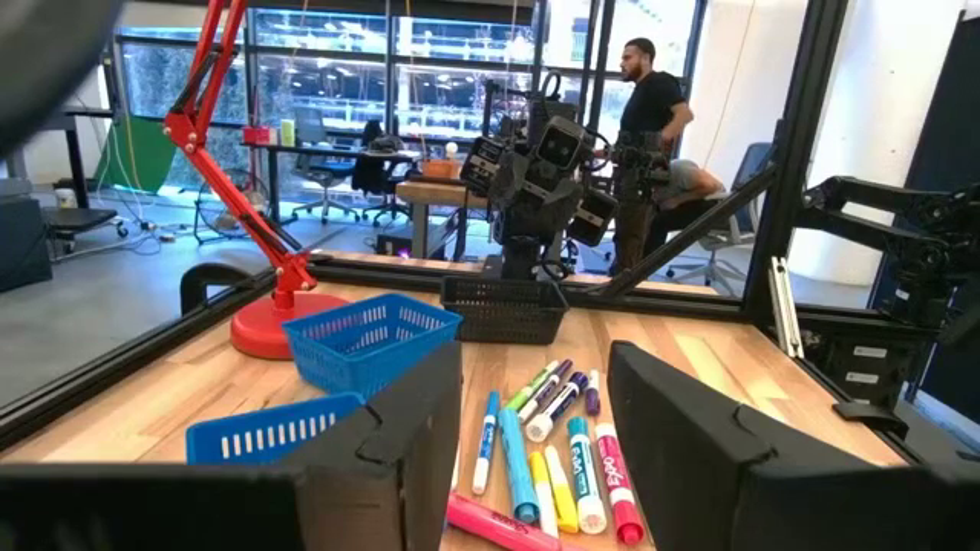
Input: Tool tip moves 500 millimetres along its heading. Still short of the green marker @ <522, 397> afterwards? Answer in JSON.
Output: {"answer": false}
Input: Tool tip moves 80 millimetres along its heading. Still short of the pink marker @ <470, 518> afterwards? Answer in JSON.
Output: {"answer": true}
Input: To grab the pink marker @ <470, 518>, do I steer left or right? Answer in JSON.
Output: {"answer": "left"}
